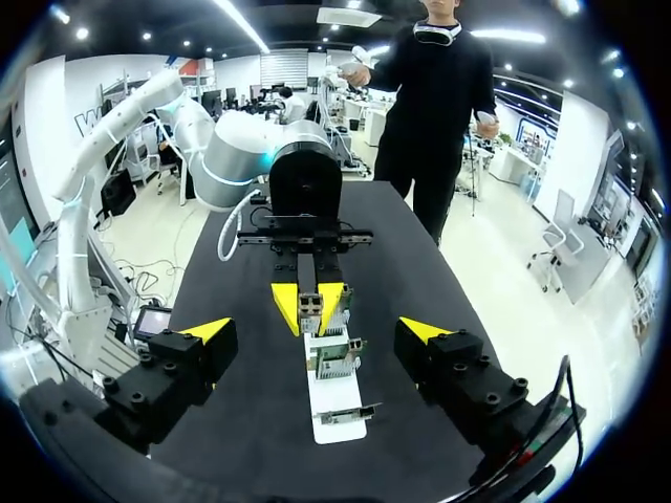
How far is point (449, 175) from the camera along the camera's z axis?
0.85 metres

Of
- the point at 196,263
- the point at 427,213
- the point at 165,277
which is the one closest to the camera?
the point at 196,263

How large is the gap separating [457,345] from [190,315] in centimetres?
47.8

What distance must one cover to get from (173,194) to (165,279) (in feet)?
5.10

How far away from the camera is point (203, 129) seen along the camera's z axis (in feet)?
1.20

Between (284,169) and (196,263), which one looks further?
(196,263)

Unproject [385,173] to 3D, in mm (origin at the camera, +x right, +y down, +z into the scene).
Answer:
(307, -352, 1028)

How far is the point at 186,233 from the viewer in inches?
71.59

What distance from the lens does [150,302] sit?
3.777 ft

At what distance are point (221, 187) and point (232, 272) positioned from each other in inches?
9.06

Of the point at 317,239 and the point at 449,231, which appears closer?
the point at 317,239

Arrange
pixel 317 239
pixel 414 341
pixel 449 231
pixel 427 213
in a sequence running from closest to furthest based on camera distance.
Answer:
pixel 414 341 < pixel 317 239 < pixel 427 213 < pixel 449 231

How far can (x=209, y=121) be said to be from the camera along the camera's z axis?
0.38m

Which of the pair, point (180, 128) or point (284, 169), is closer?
point (284, 169)

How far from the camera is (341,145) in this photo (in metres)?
2.48

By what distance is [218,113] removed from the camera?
2214mm

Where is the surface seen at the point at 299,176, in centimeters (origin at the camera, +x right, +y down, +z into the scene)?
(-2.1, -6.0, 18.9)

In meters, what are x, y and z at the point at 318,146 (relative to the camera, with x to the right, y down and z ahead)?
(-0.004, -0.089, 0.186)

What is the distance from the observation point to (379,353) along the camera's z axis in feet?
1.16

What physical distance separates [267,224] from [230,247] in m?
0.39

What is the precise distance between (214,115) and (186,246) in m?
1.71

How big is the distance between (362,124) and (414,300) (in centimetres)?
526.6

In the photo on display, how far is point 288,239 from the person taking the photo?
20.9cm
